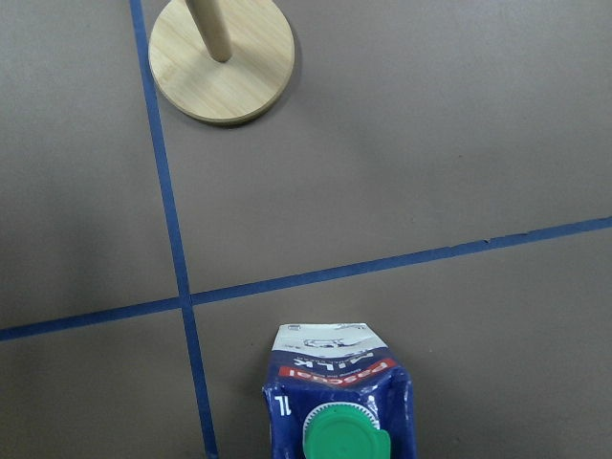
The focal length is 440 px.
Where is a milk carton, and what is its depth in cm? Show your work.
Pixel: (338, 391)
Edges: (264, 391), (411, 391)
Span in the image = 411 - 264 = 147 px
Physical span: about 6.5 cm
Distance = focal length * physical span / span in the image = 440 * 6.5 / 147 = 19.5 cm
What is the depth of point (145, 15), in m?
0.394
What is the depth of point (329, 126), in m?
0.391
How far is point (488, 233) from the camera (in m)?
0.389
